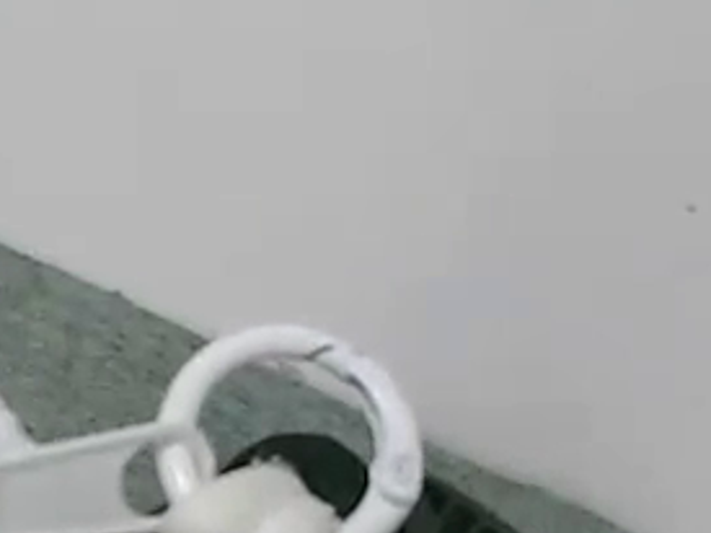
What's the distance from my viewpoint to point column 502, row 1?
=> The estimated depth of point column 502, row 1 from the camera is 31.8 cm.
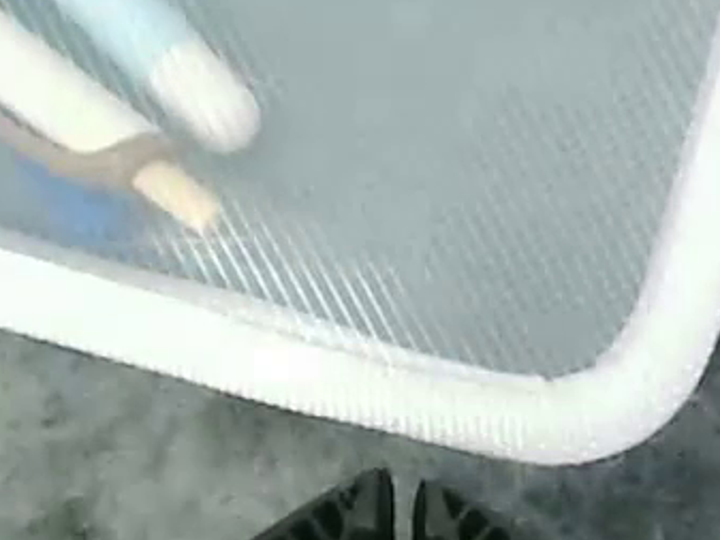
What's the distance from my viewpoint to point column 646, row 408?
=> The estimated depth of point column 646, row 408 from the camera is 12.1 cm.
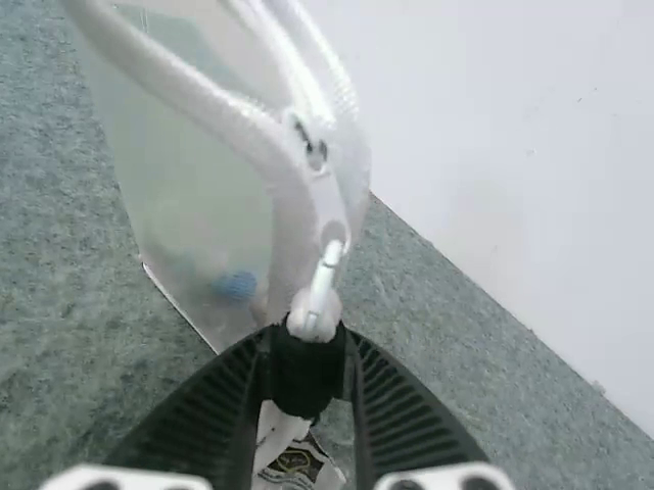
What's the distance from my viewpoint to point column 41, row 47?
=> The estimated depth of point column 41, row 47 from the camera is 37.1 cm.
